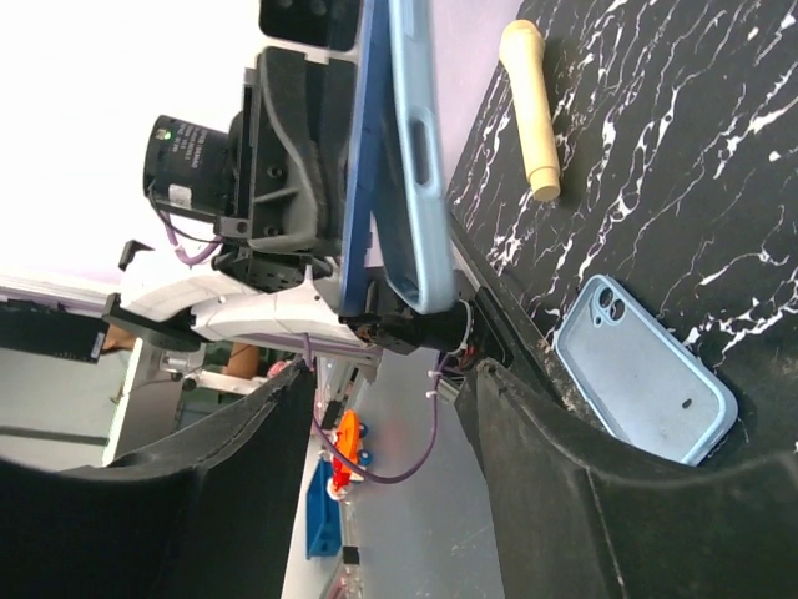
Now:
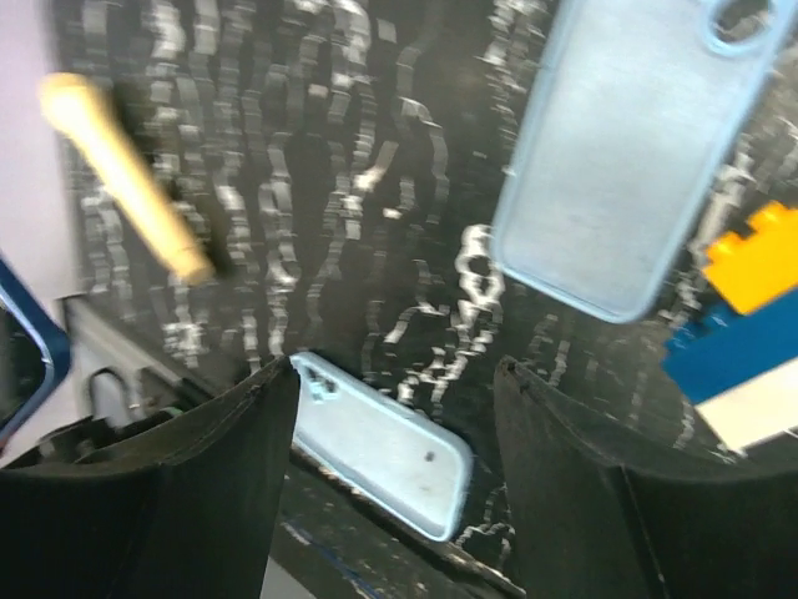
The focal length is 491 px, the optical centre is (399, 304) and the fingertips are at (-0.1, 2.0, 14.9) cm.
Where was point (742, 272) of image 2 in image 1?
out of view
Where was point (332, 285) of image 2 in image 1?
[664, 220]
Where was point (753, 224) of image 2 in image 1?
out of view
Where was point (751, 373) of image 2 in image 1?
out of view
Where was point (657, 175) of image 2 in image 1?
out of view
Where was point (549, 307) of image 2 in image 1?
out of view
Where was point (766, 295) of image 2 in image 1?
out of view
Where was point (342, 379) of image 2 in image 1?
[634, 310]
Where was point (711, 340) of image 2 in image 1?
out of view
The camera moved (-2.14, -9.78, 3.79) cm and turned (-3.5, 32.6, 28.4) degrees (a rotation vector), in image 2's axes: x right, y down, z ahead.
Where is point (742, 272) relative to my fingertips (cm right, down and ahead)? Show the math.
Match in image 1: out of view, so can't triangulate
Depth: about 15.8 cm
Right of the camera: about 11.2 cm
Down from the camera: about -1.0 cm
From the fingertips = (right, down, depth) - fingertips = (11.2, -1.0, 15.8) - (-0.1, 2.0, 14.9) = (11.3, -3.0, 0.9) cm
Is that point where the fingertips would close? no
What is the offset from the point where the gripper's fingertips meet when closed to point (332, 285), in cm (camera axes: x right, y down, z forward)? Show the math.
Match in image 1: (664, 220)
Lens distortion: small
Corrected for the turn = (664, 220) rotated by (3.5, -32.6, -28.4) degrees = (303, 157)
Disparity in y = 157 - 285 = -128 px
Pixels from centre = 157 - 304 = -147 px
Depth = (focal length * move down - pixels from centre * move ahead) / disparity = (491 * (-9.78) - (-147) * 3.79) / (-128) = (-4801.98 - (-557.13)) / (-128) = -4244.85 / (-128) = 33.2 cm
Right of the camera = (x - centre x) * depth / focal length = (332 - 399) * 33.2 / 491 = -4.5 cm
Down from the camera = (y - centre y) * depth / focal length = (285 - 304) * 33.2 / 491 = -1.3 cm
From the fingertips = (right, down, depth) - fingertips = (-4.5, -1.3, 33.2) - (-0.1, 2.0, 14.9) = (-4.4, -3.3, 18.3) cm
Is that point where the fingertips would close? no
